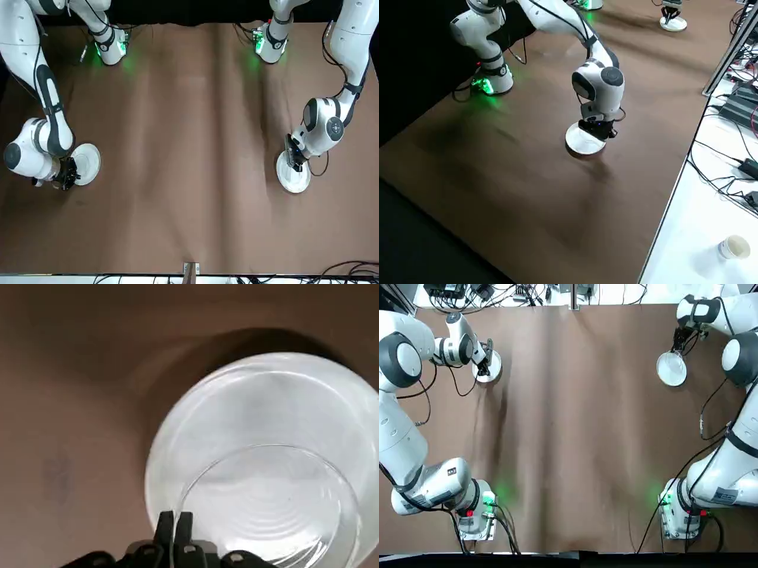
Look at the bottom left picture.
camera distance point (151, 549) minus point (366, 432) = -99 millimeters
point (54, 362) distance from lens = 197 millimeters
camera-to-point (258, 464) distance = 214 millimeters
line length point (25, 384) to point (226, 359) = 141 millimeters
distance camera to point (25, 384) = 199 millimeters
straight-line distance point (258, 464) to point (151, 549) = 126 millimeters
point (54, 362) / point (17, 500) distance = 108 millimeters
